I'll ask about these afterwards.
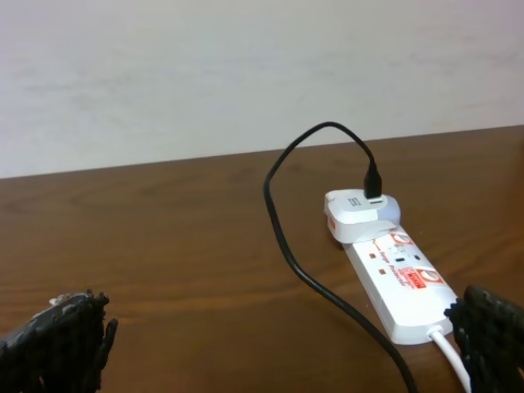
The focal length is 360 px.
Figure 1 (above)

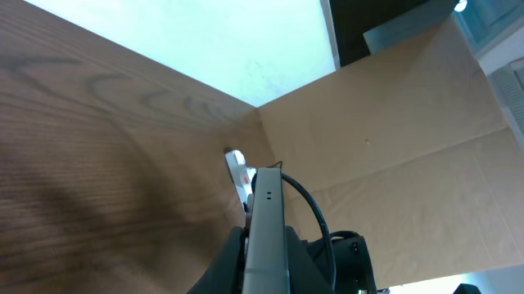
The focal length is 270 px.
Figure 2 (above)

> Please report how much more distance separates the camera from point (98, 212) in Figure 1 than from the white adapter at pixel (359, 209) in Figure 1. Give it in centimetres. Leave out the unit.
14.7
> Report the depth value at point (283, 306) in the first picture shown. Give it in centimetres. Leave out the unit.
32.6
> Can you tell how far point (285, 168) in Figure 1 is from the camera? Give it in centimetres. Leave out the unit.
57.4
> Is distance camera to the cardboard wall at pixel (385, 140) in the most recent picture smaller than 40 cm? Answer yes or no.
no
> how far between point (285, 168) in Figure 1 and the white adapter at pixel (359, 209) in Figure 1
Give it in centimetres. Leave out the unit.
23.8
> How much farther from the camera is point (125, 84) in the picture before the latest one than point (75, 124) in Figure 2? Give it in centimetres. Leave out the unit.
21.8
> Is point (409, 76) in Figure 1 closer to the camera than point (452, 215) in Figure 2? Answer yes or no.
yes
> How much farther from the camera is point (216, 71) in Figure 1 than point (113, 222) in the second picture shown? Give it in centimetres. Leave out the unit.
22.7
